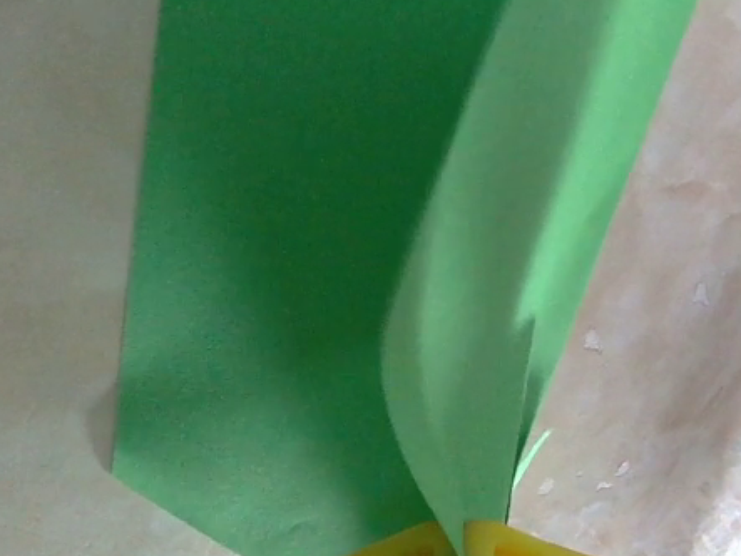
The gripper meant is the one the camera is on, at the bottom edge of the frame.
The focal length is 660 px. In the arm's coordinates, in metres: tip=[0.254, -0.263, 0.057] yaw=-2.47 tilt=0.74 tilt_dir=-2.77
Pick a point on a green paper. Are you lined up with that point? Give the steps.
Green paper: at (577, 62)
Spot straight below the gripper: (332, 417)
Error right in the picture: about 0.058 m
Error up in the picture: about 0.049 m
Picture right, in the arm's axes = (cos(yaw), sin(yaw)) = (cos(-2.47), sin(-2.47)) = (-0.783, -0.622)
Picture up, in the arm's axes = (-sin(yaw), cos(yaw)) = (0.622, -0.783)
Move = error right * picture right + error up * picture up = 0.058 * (-0.783, -0.622) + 0.049 * (0.622, -0.783) = (-0.015, -0.074) m
Target = tip + move = (0.254, -0.263) + (-0.015, -0.074) = (0.239, -0.337) m
Length of the move = sqrt((-0.015)^2 + (-0.074)^2) = 0.076 m
Lined up (within 0.02 m)? 0.076 >= 0.02, so no
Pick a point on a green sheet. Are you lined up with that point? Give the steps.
Green sheet: at (328, 79)
Spot straight below the gripper: (332, 417)
Error right in the picture: about 0.009 m
Error up in the picture: about 0.056 m
Picture right, in the arm's axes = (cos(yaw), sin(yaw)) = (cos(-2.47), sin(-2.47)) = (-0.783, -0.622)
Picture up, in the arm's axes = (-sin(yaw), cos(yaw)) = (0.622, -0.783)
Move = error right * picture right + error up * picture up = 0.009 * (-0.783, -0.622) + 0.056 * (0.622, -0.783) = (0.028, -0.049) m
Target = tip + move = (0.254, -0.263) + (0.028, -0.049) = (0.282, -0.312) m
Length of the move = sqrt(0.028^2 + (-0.049)^2) = 0.056 m
Lined up (within 0.02 m)? 0.056 >= 0.02, so no
